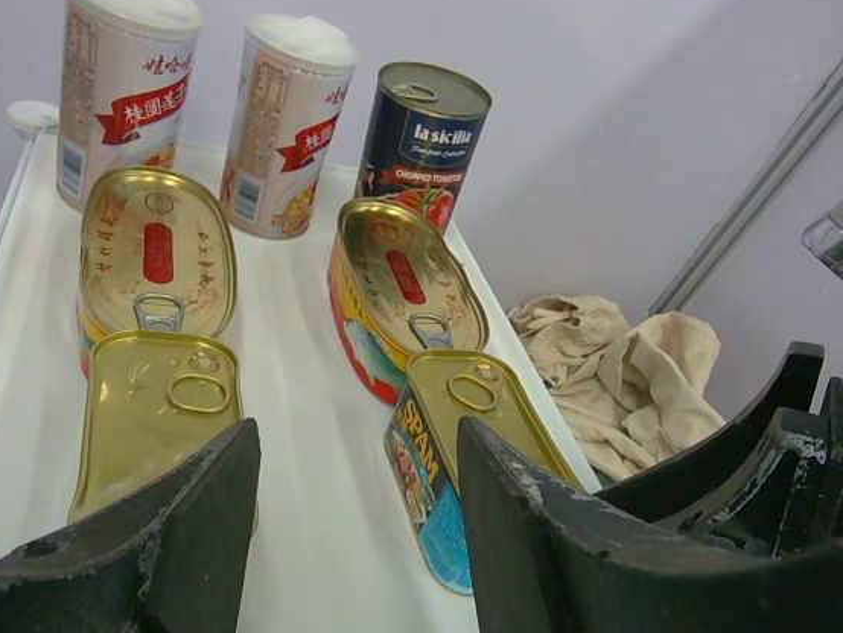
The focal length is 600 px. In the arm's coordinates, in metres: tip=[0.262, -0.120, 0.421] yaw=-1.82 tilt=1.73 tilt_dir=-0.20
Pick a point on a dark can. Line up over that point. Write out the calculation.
Dark can: at (428, 107)
Where the gripper would land: (276, 616)
Error right in the picture ≈ 0.041 m
Error up in the picture ≈ 0.265 m
Picture right, in the arm's axes = (cos(yaw), sin(yaw)) = (cos(-1.82), sin(-1.82)) = (-0.247, -0.969)
Picture up, in the arm's axes = (-sin(yaw), cos(yaw)) = (0.969, -0.247)
Move = error right * picture right + error up * picture up = 0.041 * (-0.247, -0.969) + 0.265 * (0.969, -0.247) = (0.247, -0.105) m
Goal = tip + move = (0.262, -0.120) + (0.247, -0.105) = (0.509, -0.225) m
Distance to move = sqrt(0.247^2 + (-0.105)^2) = 0.268 m
Lined up to begin with (within 0.02 m)? 0.268 >= 0.02, so no
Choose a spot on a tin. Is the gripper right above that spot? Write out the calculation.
Tin: at (394, 274)
Where the gripper would land: (276, 616)
Error right in the picture ≈ 0.039 m
Error up in the picture ≈ 0.185 m
Picture right, in the arm's axes = (cos(yaw), sin(yaw)) = (cos(-1.82), sin(-1.82)) = (-0.247, -0.969)
Picture up, in the arm's axes = (-sin(yaw), cos(yaw)) = (0.969, -0.247)
Move = error right * picture right + error up * picture up = 0.039 * (-0.247, -0.969) + 0.185 * (0.969, -0.247) = (0.170, -0.083) m
Goal = tip + move = (0.262, -0.120) + (0.170, -0.083) = (0.432, -0.203) m
Distance to move = sqrt(0.170^2 + (-0.083)^2) = 0.189 m
Lined up (within 0.02 m)? 0.189 >= 0.02, so no
